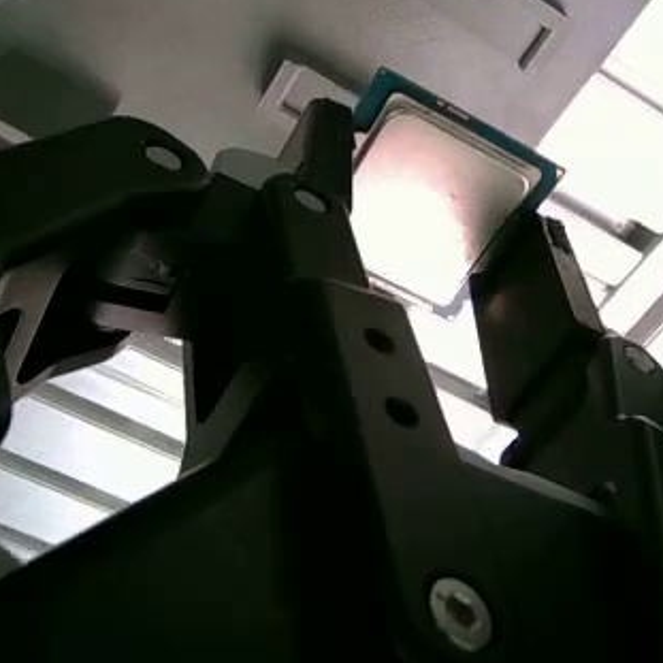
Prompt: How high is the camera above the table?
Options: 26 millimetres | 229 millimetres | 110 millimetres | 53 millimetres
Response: 229 millimetres

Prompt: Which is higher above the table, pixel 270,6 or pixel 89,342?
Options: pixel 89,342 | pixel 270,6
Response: pixel 89,342

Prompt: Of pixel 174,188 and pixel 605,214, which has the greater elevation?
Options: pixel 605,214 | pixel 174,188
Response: pixel 174,188

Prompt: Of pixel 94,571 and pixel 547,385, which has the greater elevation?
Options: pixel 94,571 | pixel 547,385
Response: pixel 94,571

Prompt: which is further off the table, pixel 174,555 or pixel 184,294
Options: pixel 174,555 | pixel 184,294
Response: pixel 174,555

